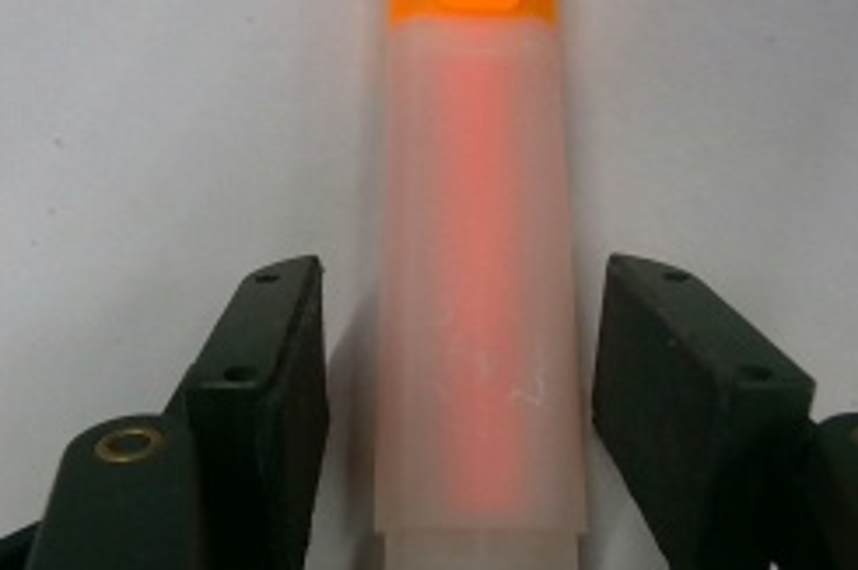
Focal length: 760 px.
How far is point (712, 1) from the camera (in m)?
0.13
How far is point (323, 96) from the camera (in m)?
0.12
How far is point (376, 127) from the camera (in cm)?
12.3
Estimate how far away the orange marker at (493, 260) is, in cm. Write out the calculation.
Real span: about 2.5 cm
Endpoints: (383, 260), (572, 260)
Apparent span = 572 - 383 = 189 px
Depth = focal length * real span / apparent span = 760 * 2.5 / 189 = 10.1 cm
